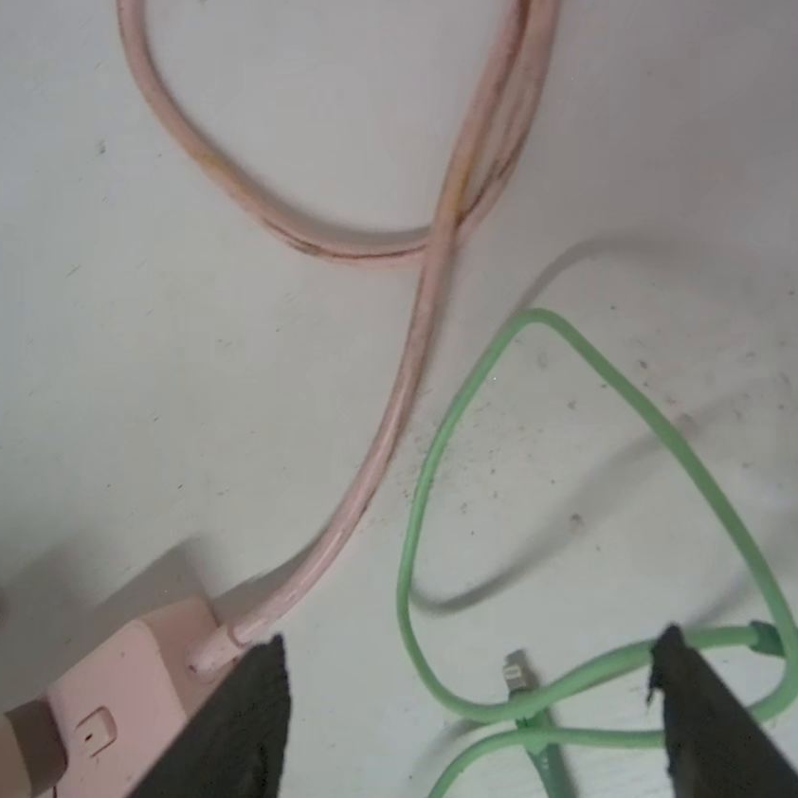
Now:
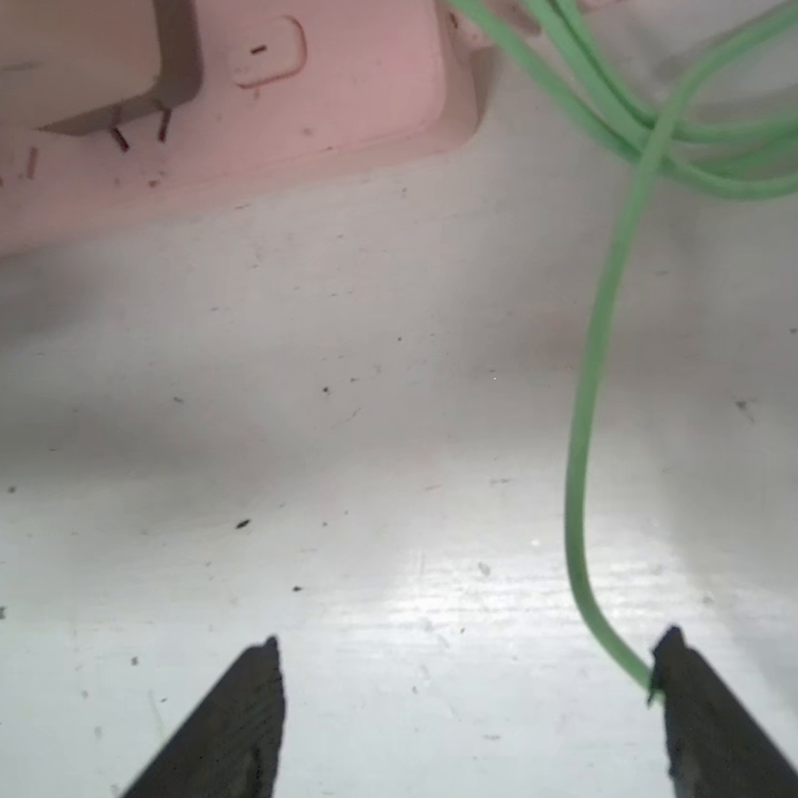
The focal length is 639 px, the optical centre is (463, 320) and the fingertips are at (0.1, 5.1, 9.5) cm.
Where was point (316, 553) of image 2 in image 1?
out of view
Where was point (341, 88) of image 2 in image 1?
[138, 744]
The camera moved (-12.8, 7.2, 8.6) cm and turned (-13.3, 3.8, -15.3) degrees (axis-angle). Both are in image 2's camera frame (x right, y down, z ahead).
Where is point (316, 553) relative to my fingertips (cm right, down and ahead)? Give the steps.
In image 1: out of view, so can't triangulate
Depth ~ 17.4 cm
Right of the camera ~ -4.0 cm
Down from the camera ~ 5.9 cm
From the fingertips = (right, down, depth) - fingertips = (-4.0, 5.9, 17.4) - (0.1, 5.1, 9.5) = (-4.1, 0.8, 7.9) cm
Between the fingers? no
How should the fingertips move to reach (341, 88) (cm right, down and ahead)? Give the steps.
In image 1: (138, 744)
Lens distortion: small, but non-square pixels can throw off triangulation
Depth ~ 13.0 cm
Right of the camera ~ -2.5 cm
Down from the camera ~ -4.4 cm
From the fingertips = (right, down, depth) - fingertips = (-2.5, -4.4, 13.0) - (0.1, 5.1, 9.5) = (-2.6, -9.5, 3.5) cm
Between the fingers? no
